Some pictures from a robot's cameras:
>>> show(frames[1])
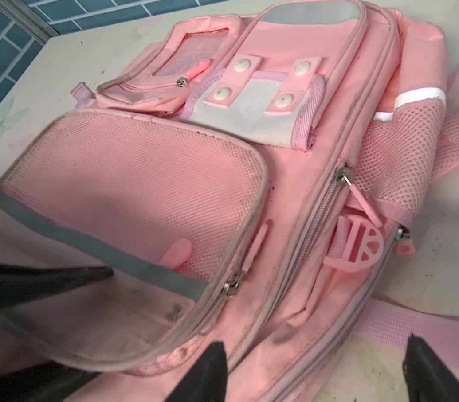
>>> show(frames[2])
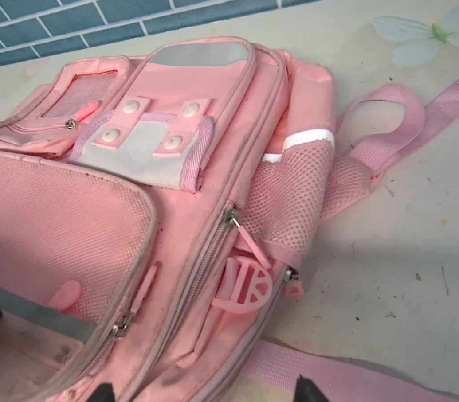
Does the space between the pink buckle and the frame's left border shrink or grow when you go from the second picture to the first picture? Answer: grow
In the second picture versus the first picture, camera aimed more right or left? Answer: right
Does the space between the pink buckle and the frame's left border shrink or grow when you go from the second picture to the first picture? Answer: grow
